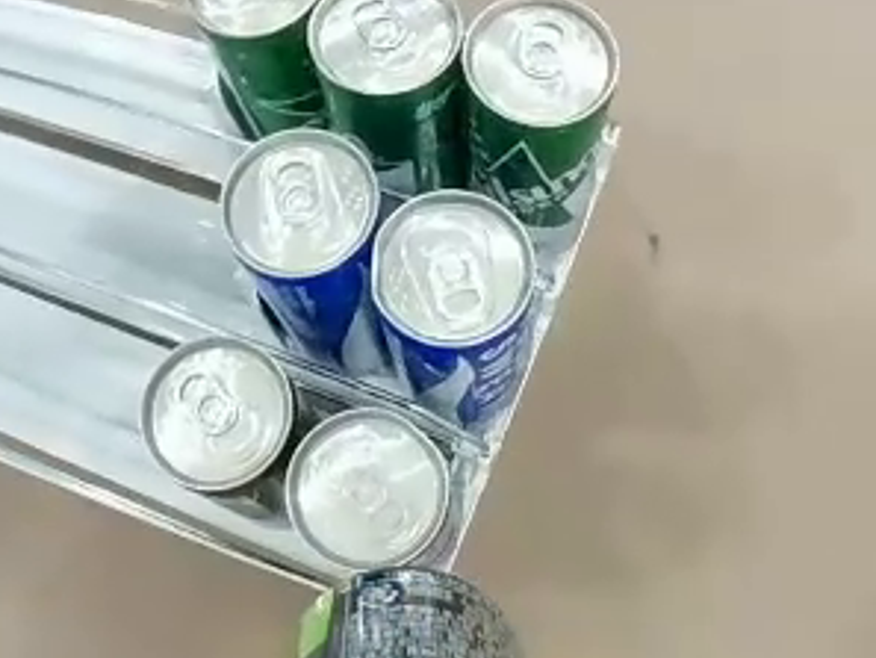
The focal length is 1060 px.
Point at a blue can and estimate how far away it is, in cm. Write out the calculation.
Location: (452, 272)
Opposite edges: (376, 301), (528, 317)
Apparent size = √((528 - 376)² + (317 - 301)²) = 153 px
Actual size ≈ 4.7 cm
Distance from the camera = focal length · actual size / apparent size = 1060 · 4.7 / 153 = 32.6 cm
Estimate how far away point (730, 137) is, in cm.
47.4
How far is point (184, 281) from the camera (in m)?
0.47
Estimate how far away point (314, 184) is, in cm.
33.1
